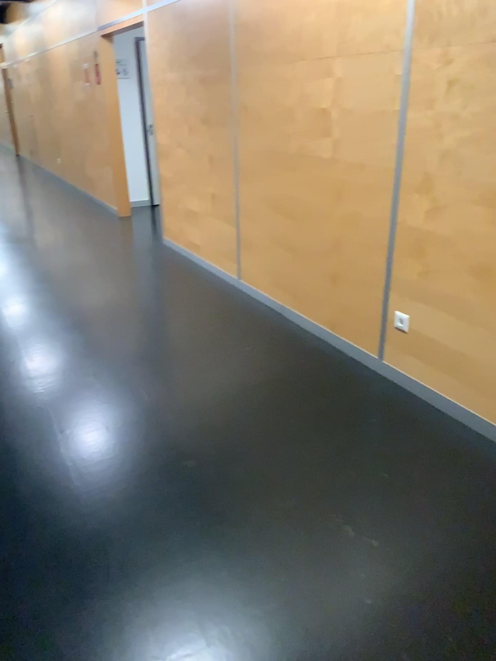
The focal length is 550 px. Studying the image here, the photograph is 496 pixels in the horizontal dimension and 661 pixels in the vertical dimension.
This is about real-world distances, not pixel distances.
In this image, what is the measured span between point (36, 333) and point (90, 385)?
0.89 metres

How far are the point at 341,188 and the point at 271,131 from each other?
0.74 meters

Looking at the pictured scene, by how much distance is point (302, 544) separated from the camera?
1.84m

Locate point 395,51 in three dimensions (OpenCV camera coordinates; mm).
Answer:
(650, -1191, 2395)

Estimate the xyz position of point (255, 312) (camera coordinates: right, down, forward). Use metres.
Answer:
(0.06, -0.08, 3.84)

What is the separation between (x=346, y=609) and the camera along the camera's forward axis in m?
1.61

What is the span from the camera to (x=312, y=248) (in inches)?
129

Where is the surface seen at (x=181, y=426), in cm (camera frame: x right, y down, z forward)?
(-31, 48, 253)

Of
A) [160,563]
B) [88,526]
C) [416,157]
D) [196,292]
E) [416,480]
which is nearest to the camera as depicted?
[160,563]

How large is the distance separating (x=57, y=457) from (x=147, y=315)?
1626 millimetres

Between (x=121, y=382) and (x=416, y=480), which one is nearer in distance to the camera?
(x=416, y=480)

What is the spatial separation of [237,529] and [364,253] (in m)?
1.59

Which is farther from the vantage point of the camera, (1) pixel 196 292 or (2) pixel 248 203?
(1) pixel 196 292

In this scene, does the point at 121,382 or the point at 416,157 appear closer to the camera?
the point at 416,157

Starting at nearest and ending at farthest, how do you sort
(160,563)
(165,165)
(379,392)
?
(160,563)
(379,392)
(165,165)

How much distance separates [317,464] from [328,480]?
0.10m

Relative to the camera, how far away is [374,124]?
2.60 meters

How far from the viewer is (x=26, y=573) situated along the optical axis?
1.75 metres

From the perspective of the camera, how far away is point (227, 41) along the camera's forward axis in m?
3.63

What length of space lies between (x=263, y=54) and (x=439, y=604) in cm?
299

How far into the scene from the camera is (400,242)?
2.61 m

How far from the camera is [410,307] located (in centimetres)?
263

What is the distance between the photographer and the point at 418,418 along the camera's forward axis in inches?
100
